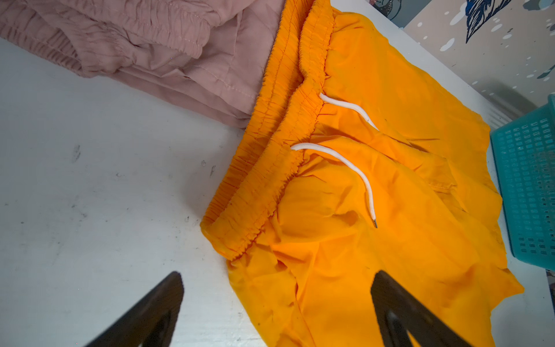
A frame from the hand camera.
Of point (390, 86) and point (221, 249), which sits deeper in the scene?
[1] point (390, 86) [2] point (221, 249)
1

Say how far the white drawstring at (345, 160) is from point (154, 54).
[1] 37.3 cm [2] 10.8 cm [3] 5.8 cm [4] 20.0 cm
4

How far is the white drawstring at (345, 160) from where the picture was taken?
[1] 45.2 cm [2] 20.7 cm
2

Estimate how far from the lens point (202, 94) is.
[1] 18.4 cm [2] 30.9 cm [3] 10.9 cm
1

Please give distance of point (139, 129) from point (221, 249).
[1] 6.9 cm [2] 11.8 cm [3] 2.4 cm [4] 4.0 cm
2

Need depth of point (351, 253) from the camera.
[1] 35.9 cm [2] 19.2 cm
2

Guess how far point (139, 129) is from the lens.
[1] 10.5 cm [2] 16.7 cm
2

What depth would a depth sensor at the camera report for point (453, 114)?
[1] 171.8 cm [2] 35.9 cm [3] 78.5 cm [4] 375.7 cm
2

